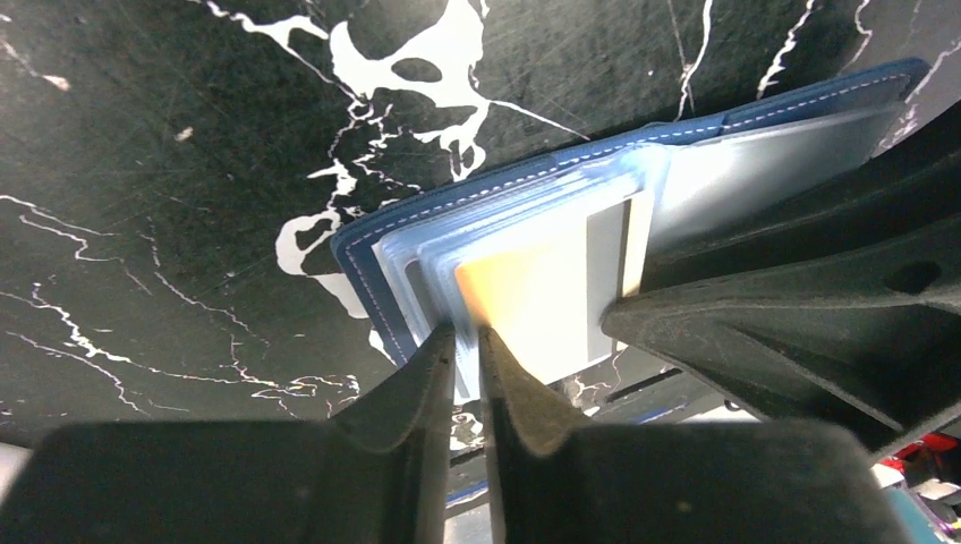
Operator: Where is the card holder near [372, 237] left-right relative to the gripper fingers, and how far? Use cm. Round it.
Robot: 2 cm to the left
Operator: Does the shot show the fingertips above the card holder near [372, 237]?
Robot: no
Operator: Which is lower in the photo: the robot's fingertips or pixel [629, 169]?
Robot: the robot's fingertips
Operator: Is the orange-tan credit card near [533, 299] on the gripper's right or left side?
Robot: right
